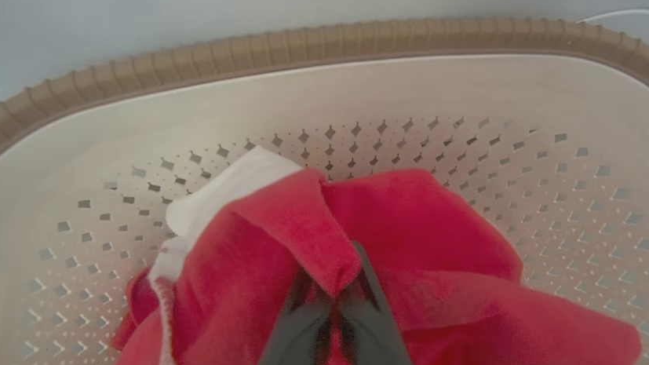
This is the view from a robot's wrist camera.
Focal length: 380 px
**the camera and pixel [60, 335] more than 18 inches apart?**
no

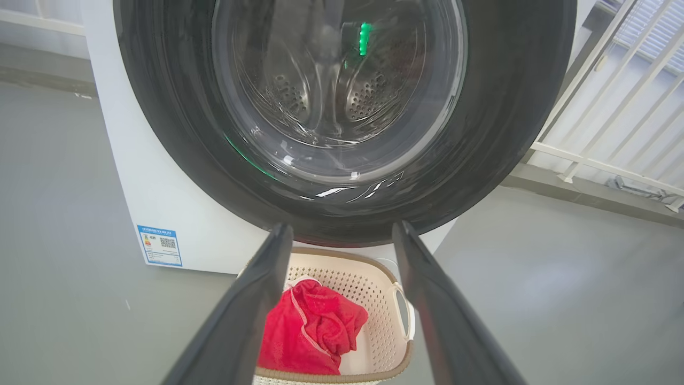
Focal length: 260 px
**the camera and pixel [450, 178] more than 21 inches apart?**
no

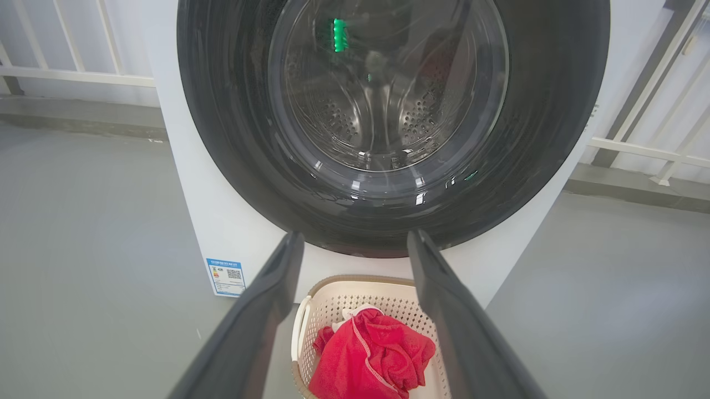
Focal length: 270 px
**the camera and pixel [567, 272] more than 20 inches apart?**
yes

